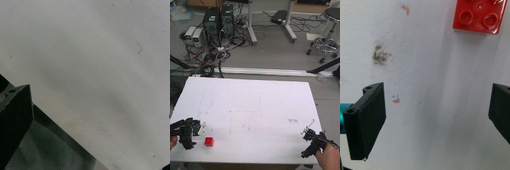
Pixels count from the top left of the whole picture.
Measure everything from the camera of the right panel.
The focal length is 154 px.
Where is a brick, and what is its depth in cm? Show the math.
Position in the image: (480, 16)
Edge pixels: (454, 17), (502, 17)
Size in the image = 502 - 454 = 48 px
Actual size: about 3.1 cm
Depth = focal length * actual size / size in the image = 154 * 3.1 / 48 = 9.9 cm
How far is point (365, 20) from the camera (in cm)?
16.5
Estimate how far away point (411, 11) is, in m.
0.151
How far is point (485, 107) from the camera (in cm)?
16.0
